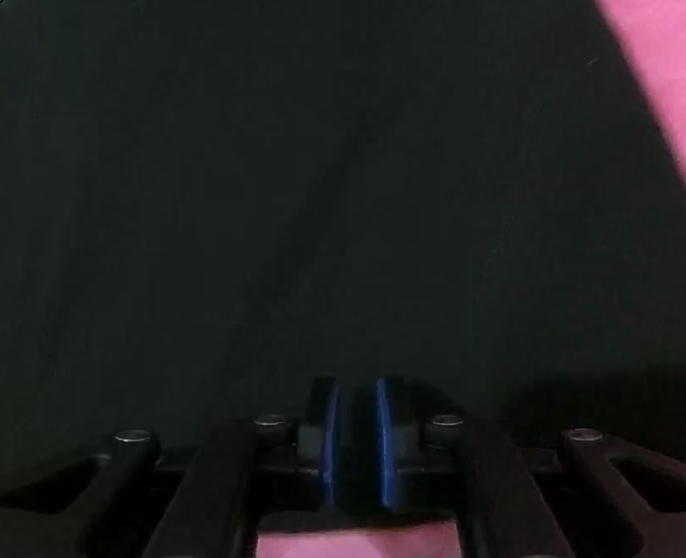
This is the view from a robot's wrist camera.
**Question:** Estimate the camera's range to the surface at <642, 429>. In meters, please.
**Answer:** 0.164 meters

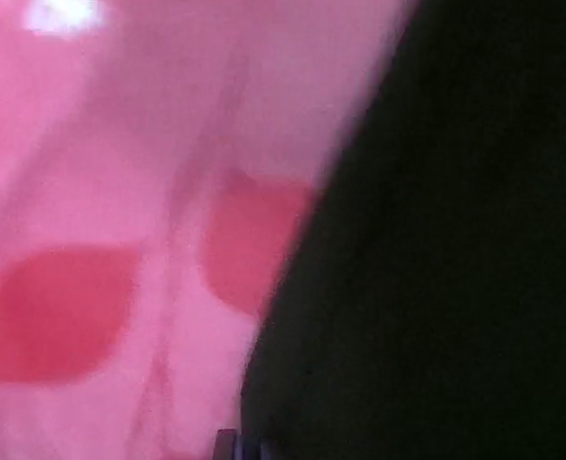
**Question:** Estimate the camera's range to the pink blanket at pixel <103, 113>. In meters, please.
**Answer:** 0.194 meters

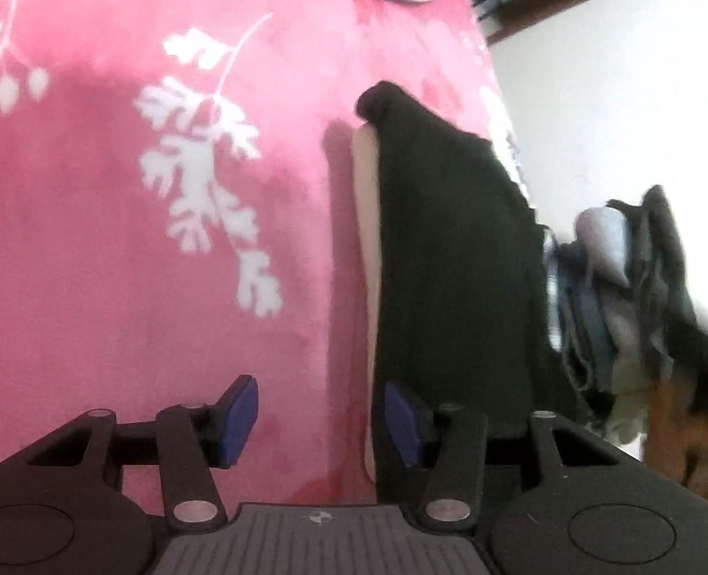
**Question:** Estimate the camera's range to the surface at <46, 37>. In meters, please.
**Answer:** 0.138 meters

